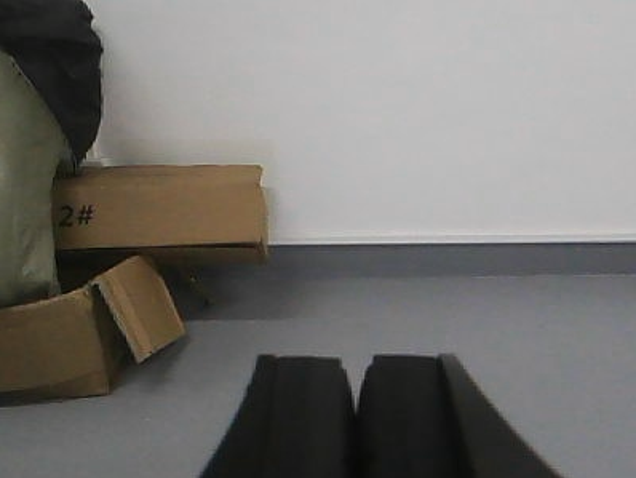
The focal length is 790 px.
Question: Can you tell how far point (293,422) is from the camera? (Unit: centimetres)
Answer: 10.2 cm.

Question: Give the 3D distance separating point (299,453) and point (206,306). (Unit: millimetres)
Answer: 2046 mm.

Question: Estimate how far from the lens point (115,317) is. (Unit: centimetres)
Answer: 168.3 cm.

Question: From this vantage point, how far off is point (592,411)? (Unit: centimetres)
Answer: 165.4 cm.

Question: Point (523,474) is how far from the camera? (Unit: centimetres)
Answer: 9.0 cm.

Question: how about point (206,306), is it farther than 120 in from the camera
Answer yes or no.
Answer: No.

